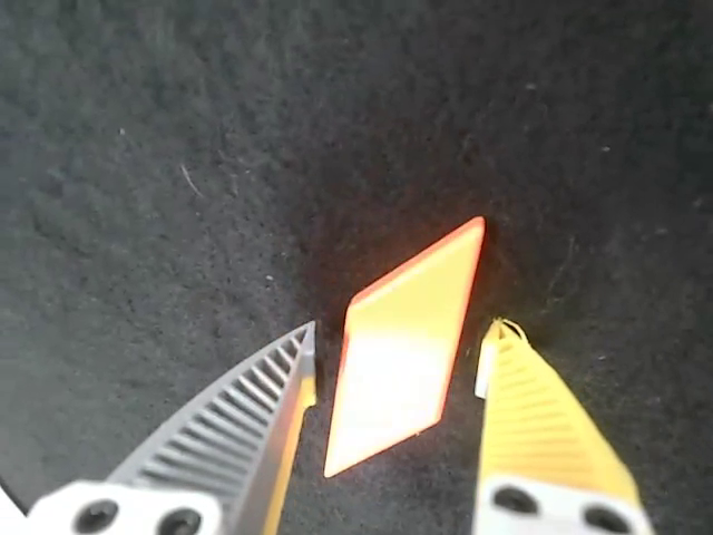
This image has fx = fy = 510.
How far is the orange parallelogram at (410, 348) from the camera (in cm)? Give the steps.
Actual size ~ 2.7 cm
Edge pixels: (345, 333), (454, 358)
Size in pixels = sqrt((454 - 345)**2 + (358 - 333)**2) = 112 px
Distance = focal length * actual size / size in pixels = 510 * 2.7 / 112 = 12.3 cm
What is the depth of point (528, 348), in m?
0.113
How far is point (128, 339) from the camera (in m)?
0.138
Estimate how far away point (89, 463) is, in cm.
15.8
